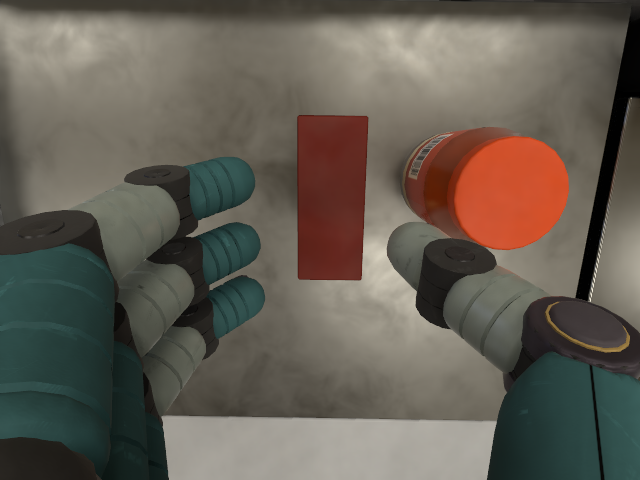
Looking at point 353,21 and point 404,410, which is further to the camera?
point 404,410

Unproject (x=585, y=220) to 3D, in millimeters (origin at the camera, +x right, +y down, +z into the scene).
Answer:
(296, -22, 405)

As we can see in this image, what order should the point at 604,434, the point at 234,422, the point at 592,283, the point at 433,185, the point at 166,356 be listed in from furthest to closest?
the point at 234,422 > the point at 592,283 > the point at 433,185 > the point at 166,356 > the point at 604,434

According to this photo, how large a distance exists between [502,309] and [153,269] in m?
0.141

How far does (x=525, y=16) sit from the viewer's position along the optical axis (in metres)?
0.356

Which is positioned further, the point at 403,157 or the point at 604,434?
the point at 403,157

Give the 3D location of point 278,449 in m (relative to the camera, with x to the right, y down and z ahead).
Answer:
(-0.055, 0.277, 0.481)

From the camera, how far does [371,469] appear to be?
0.488 metres

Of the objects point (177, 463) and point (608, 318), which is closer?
point (608, 318)

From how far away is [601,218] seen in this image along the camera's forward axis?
40.6 cm

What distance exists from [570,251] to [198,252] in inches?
16.52

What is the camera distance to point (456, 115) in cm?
37.9

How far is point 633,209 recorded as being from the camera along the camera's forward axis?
1.304ft

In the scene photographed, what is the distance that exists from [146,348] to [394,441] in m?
0.436

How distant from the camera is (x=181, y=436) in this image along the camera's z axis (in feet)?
1.567

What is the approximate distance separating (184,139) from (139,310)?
293 millimetres

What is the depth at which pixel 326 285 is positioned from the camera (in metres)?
0.425

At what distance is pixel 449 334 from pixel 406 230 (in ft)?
0.982

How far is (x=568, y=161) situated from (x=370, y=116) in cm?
21.8

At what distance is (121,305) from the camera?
13.4cm

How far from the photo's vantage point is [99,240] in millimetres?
113

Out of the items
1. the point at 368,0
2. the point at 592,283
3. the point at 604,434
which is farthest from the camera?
the point at 592,283

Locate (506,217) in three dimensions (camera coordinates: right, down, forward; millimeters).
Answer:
(130, -16, 253)
